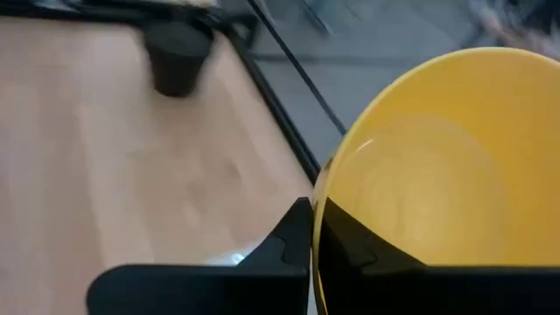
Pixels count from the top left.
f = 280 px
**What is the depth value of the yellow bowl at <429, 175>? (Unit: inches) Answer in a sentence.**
The yellow bowl at <429, 175> appears at a camera distance of 5.4 in.

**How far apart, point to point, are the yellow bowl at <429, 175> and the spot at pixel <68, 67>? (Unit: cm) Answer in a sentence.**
The 3D distance between the yellow bowl at <429, 175> and the spot at pixel <68, 67> comes to 52.6 cm.

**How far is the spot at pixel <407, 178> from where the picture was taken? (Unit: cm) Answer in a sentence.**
The depth of the spot at pixel <407, 178> is 13.6 cm.

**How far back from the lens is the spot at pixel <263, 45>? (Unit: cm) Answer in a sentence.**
In camera coordinates, the spot at pixel <263, 45> has a depth of 228.9 cm.

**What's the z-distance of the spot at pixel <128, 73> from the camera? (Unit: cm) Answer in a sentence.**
From the lens, the spot at pixel <128, 73> is about 47.5 cm away.

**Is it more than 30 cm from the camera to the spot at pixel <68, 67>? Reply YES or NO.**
YES

